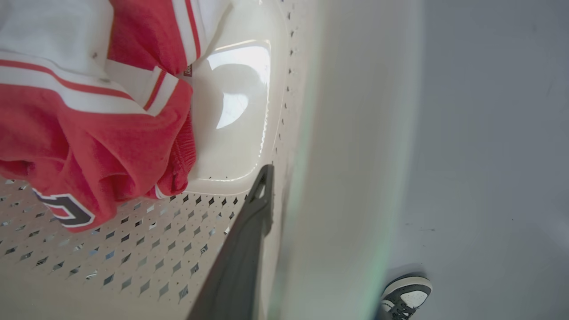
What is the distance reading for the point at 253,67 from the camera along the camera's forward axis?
0.187 meters

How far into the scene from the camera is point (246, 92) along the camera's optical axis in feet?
0.643

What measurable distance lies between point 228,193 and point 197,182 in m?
0.033

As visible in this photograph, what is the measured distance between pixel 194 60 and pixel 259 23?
5.9 cm

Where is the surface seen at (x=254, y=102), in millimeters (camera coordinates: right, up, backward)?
(-25, 50, -197)

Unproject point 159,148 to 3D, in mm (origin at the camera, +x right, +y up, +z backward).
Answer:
(-81, 6, -146)

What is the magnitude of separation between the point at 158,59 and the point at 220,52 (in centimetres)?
4.9

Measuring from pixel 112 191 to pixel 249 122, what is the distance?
0.115m

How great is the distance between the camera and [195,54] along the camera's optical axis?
17.3 cm

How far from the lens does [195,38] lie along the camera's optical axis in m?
0.165

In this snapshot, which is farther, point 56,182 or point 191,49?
point 191,49

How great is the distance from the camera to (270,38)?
17.3 cm

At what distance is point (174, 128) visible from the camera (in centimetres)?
15.5

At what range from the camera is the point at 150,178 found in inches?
5.73

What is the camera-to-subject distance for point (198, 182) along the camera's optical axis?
0.220m

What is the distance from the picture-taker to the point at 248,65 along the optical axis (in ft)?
0.613

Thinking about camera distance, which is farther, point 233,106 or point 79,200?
point 233,106

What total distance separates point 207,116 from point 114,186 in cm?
9.3

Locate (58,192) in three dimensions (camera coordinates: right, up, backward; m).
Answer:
(-0.127, -0.020, -0.121)
